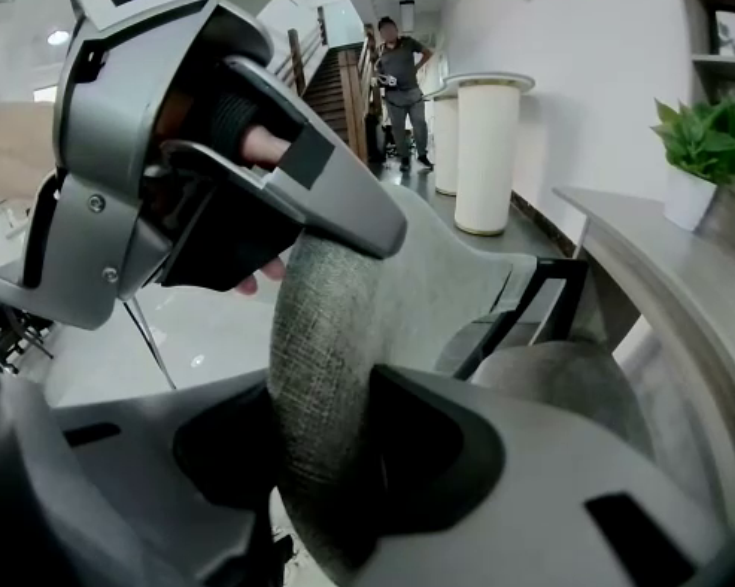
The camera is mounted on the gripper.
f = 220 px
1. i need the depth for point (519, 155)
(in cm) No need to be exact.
118
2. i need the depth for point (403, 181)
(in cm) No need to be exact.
211
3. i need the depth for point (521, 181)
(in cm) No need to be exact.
124
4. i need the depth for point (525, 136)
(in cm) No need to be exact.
106
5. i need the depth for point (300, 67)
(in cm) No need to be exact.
274
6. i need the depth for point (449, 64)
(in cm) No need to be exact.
237
